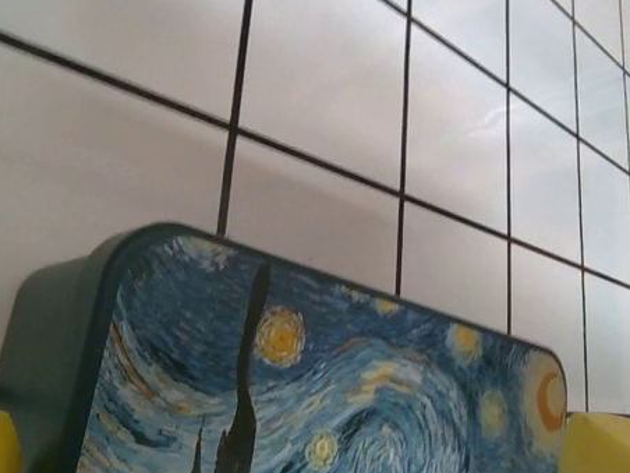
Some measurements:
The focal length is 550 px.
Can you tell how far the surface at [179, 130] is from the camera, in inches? 7.6 inches
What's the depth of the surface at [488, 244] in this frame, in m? 0.321 metres
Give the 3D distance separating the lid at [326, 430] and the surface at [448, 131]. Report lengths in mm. 222 millimetres
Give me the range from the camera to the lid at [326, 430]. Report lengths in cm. 12.3 centimetres
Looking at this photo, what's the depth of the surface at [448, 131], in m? 0.307 metres
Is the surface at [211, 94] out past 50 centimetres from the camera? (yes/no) No
